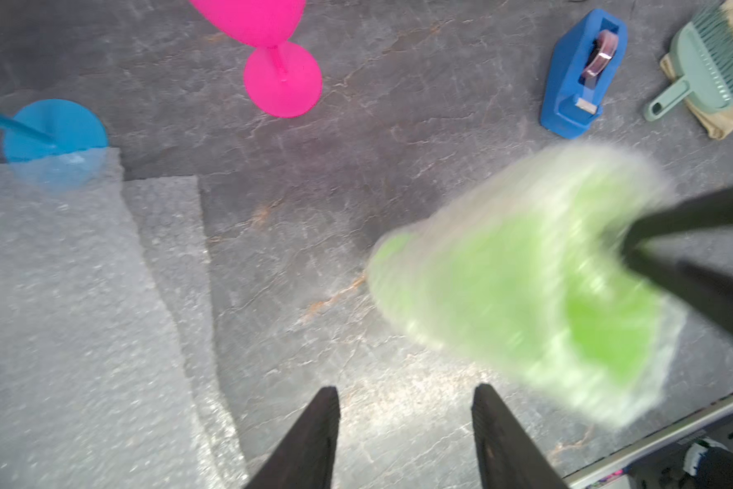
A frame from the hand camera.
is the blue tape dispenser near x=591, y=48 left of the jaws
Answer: No
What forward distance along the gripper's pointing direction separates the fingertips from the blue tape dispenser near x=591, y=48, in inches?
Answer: 11.7 inches
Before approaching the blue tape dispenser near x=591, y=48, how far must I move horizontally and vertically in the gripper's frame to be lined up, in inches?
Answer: Right: 8.2 inches, up: 5.1 inches
